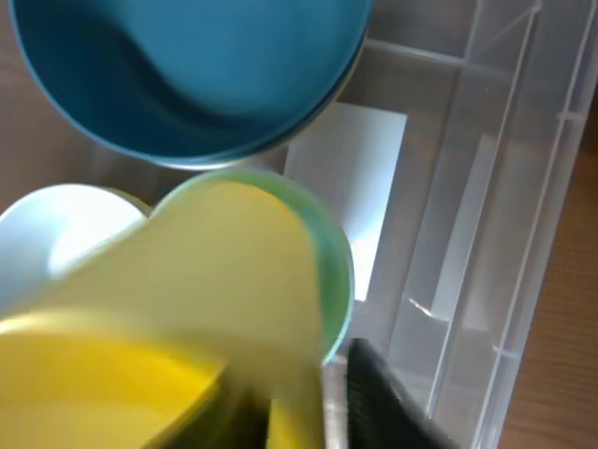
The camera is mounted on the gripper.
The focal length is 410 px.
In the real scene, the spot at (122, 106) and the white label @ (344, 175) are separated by 13.7cm, point to point.
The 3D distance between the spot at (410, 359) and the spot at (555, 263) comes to 11.2cm.
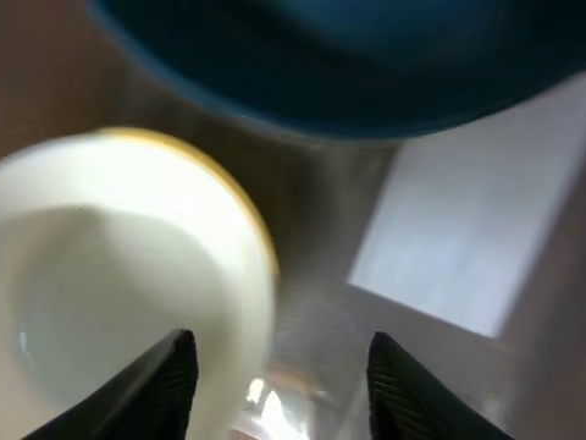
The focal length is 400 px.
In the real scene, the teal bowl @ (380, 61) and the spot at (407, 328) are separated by 12.5cm, point to point.
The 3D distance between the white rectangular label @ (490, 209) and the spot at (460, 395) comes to 9.3cm.
